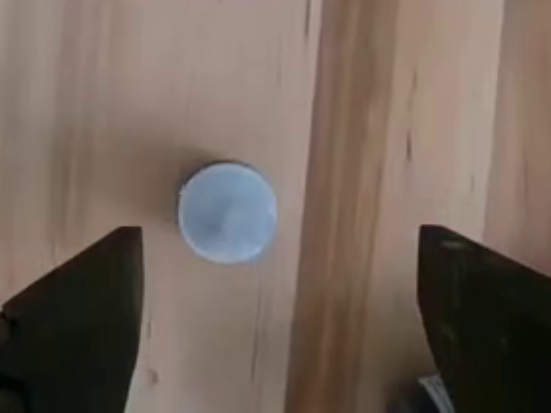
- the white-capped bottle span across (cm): 1.7
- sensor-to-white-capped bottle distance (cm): 11.1
